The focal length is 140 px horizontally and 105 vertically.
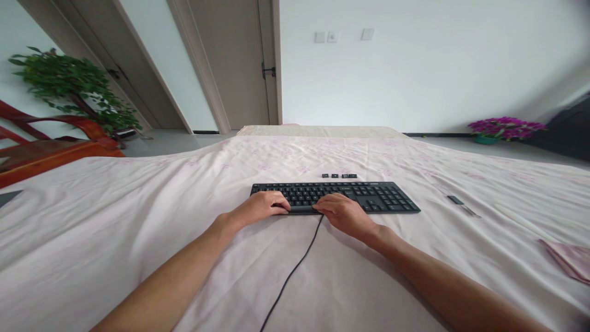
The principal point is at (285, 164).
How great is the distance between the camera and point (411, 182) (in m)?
0.471

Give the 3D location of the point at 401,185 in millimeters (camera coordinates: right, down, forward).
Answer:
(372, 90, 460)

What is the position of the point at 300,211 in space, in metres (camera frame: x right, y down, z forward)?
(0.039, 0.160, 0.364)

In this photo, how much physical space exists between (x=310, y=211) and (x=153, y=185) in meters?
0.504

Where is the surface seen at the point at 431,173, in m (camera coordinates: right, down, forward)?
(0.519, 0.045, 0.510)

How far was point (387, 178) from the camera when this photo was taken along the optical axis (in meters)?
0.488

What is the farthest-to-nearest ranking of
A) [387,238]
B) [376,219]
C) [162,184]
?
[162,184], [376,219], [387,238]

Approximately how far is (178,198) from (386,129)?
118.1 centimetres

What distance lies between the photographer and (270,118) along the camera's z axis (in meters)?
2.049

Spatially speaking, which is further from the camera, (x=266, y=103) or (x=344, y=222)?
(x=266, y=103)

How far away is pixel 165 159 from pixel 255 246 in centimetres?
61.2

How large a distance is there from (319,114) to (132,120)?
2372 mm

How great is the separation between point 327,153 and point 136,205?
0.679 meters

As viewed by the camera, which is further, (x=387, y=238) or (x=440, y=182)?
(x=440, y=182)

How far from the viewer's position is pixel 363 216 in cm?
27.8

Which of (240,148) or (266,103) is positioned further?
(266,103)

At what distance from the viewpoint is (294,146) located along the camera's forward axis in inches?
27.65

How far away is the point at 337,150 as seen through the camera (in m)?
0.671

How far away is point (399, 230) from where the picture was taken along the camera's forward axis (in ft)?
1.059

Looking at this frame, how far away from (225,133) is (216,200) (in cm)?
197.7

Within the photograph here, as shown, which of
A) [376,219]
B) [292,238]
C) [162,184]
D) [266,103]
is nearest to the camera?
[292,238]

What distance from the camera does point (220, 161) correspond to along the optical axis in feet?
1.937

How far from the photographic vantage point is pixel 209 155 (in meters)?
0.636
